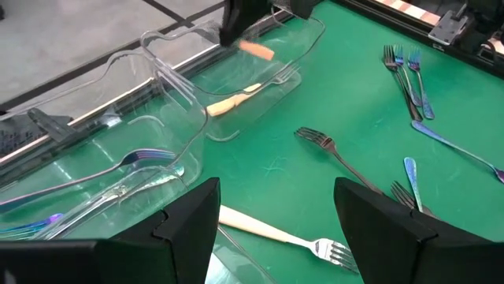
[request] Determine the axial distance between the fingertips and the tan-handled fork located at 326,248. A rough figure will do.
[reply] About 13cm.
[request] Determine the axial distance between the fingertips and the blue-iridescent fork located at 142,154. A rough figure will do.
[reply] About 21cm.
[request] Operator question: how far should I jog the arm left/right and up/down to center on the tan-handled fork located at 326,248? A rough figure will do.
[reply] The move is 7cm to the right and 15cm down.
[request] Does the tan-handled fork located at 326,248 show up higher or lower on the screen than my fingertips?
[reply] In the photo, the tan-handled fork located at 326,248 appears lower than the fingertips.
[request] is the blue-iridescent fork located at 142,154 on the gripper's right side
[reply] Nope
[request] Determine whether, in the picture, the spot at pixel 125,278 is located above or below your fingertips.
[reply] The spot at pixel 125,278 appears below the fingertips in the picture.
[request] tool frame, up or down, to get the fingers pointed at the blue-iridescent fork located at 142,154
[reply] In the tool frame, pointing straight at the blue-iridescent fork located at 142,154 requires the gripper to move down.
